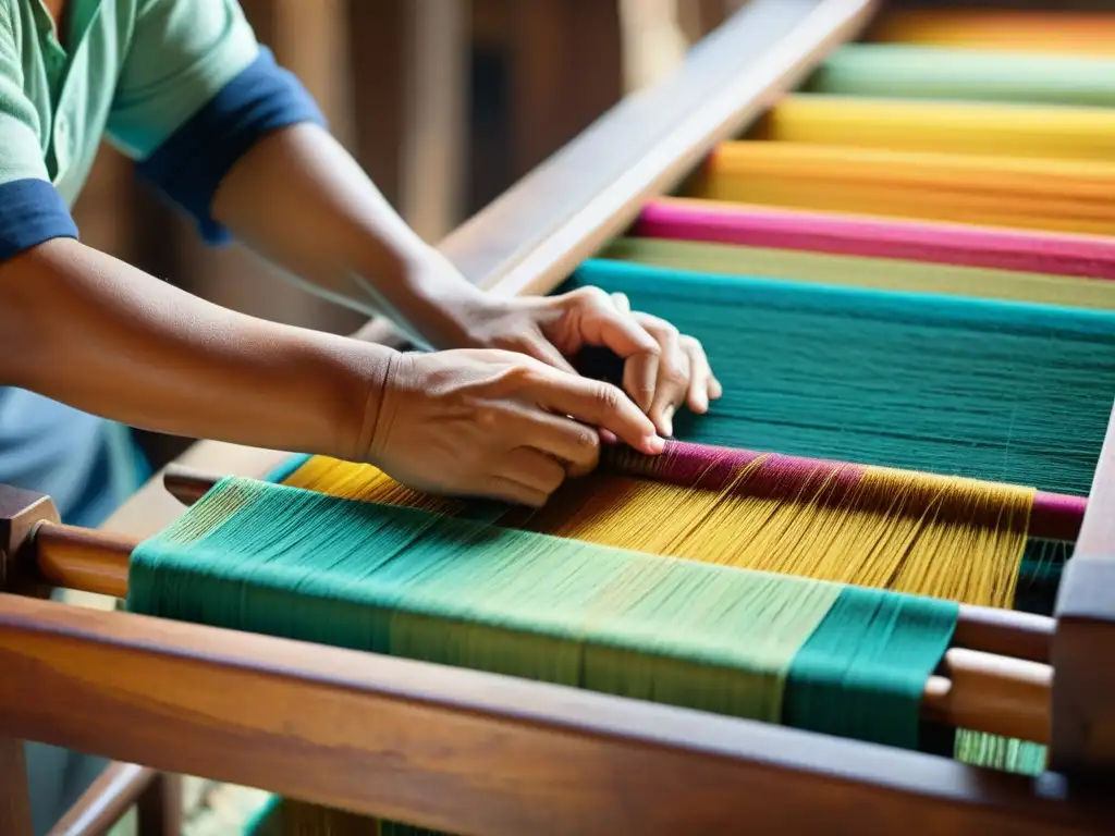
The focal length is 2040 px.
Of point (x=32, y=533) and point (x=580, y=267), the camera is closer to point (x=32, y=533).
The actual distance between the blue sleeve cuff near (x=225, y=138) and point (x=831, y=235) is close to 43 cm.
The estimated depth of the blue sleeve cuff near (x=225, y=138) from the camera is 140 cm.
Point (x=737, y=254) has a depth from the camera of 147 cm.
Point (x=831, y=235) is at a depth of 147 cm.
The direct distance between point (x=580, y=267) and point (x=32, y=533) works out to 54 cm.
